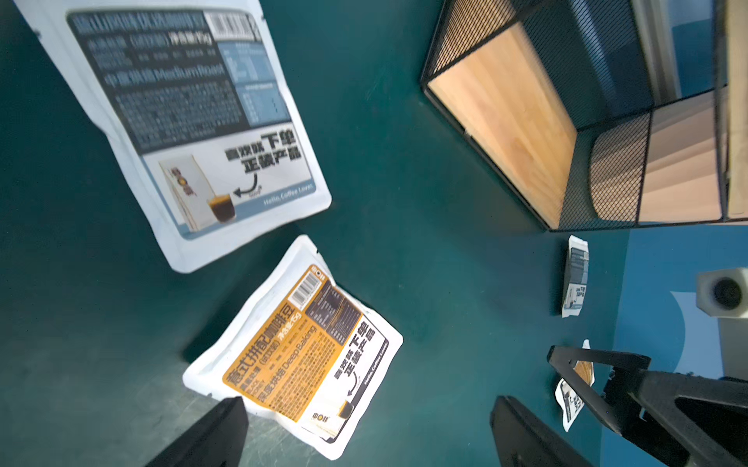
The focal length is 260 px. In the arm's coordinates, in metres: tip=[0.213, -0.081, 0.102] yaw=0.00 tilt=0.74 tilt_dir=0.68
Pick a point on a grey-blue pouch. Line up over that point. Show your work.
Grey-blue pouch: at (189, 121)
Going straight down, the gripper lands at: (293, 331)
Error right in the image ≈ -0.050 m
Error up in the image ≈ 0.109 m
Image right, in the arm's axes = (cos(yaw), sin(yaw)) = (cos(0.00), sin(0.00)) = (1.000, 0.000)
Image up, in the arm's axes = (-sin(yaw), cos(yaw)) = (0.000, 1.000)
Move = error right × image right + error up × image up = -0.050 × (1.000, 0.000) + 0.109 × (0.000, 1.000) = (-0.050, 0.109) m
Goal = tip + move = (0.213, -0.081) + (-0.050, 0.109) = (0.163, 0.028) m
Length of the move = √((-0.050)² + 0.109²) = 0.120 m
Lined up to begin with (within 0.02 m)? 0.120 ≥ 0.02, so no
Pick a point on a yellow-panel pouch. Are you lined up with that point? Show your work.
Yellow-panel pouch: at (299, 347)
Going straight down, the gripper lands at: (293, 331)
Error right in the image ≈ 0.004 m
Error up in the image ≈ -0.010 m
Image right, in the arm's axes = (cos(yaw), sin(yaw)) = (cos(0.00), sin(0.00)) = (1.000, 0.000)
Image up, in the arm's axes = (-sin(yaw), cos(yaw)) = (0.000, 1.000)
Move = error right × image right + error up × image up = 0.004 × (1.000, 0.000) + (-0.010) × (0.000, 1.000) = (0.004, -0.010) m
Goal = tip + move = (0.213, -0.081) + (0.004, -0.010) = (0.217, -0.091) m
Length of the move = √(0.004² + (-0.010)²) = 0.011 m
Lined up (within 0.02 m)? 0.011 < 0.02, so yes
